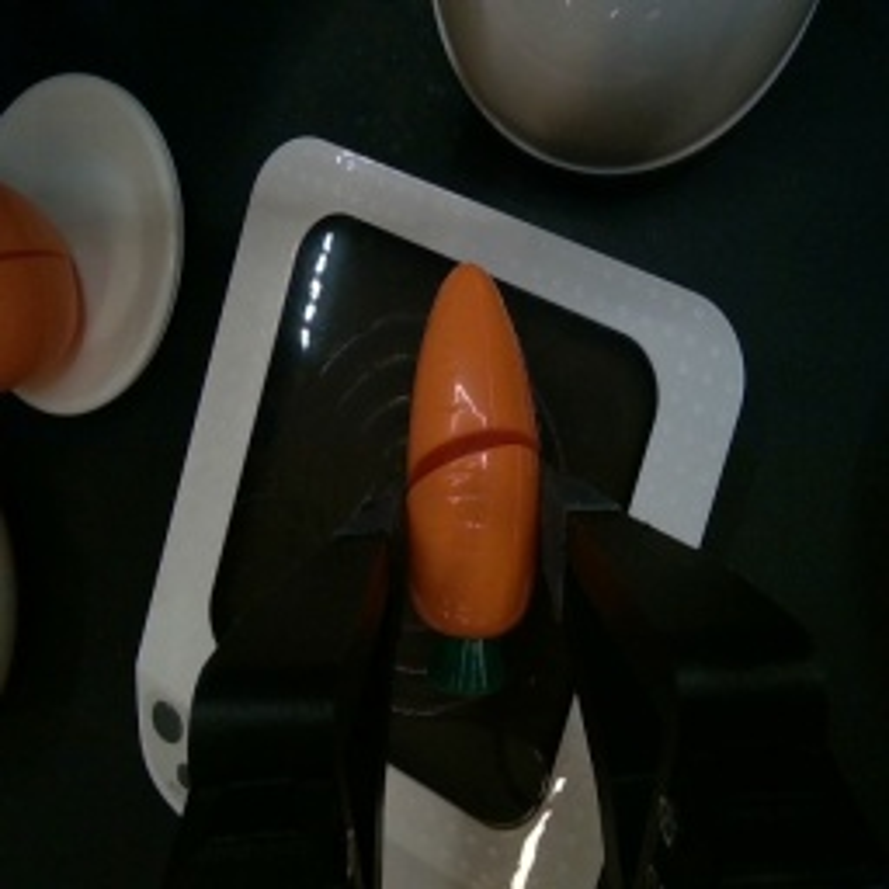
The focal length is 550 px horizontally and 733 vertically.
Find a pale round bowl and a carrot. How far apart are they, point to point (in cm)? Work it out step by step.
Pale round bowl: at (630, 71), depth ≈ 14.9 cm
Carrot: at (470, 418), depth ≈ 13.5 cm
Gap across the image ≈ 8.5 cm
Depth gap = 14.9 - 13.5 = 1.4 cm
Straight-line distance = √(gap across the image² + depth gap²) = √(8.5² + 1.4²) = 8.6 cm
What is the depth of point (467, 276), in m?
0.15
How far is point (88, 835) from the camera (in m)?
0.23
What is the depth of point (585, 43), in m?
0.15
